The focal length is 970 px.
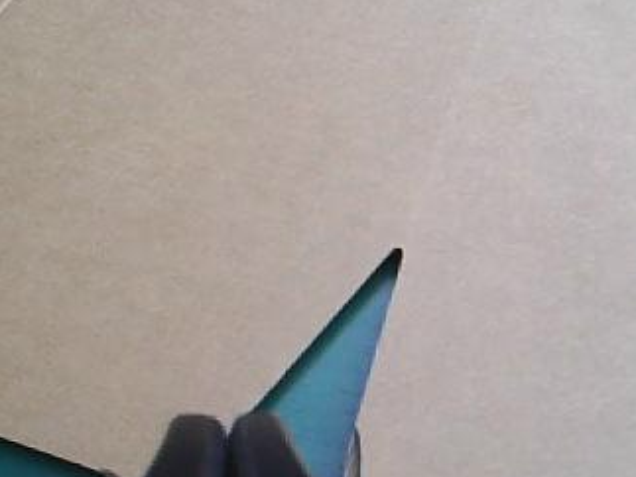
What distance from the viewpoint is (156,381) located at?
10.06 inches

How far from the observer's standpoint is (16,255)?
28.0cm

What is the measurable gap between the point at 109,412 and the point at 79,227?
64 millimetres

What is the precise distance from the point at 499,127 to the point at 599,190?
0.035 metres

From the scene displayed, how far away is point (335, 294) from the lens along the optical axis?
27.0 centimetres

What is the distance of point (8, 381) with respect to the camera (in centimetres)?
25.4

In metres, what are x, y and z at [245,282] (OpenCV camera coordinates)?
(-0.021, 0.013, 0.274)

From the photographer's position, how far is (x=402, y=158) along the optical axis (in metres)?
0.295

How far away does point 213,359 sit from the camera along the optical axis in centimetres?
26.0

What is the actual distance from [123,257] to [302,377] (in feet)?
0.215

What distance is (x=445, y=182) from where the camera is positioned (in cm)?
28.8

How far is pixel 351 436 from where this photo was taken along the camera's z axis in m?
0.243

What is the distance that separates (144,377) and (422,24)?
148mm

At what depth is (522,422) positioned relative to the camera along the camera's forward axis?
0.820ft

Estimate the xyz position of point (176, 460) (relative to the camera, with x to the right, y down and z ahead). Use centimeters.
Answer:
(-1.5, 2.4, 10.3)

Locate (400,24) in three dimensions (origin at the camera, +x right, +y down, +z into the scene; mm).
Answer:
(27, -70, 322)
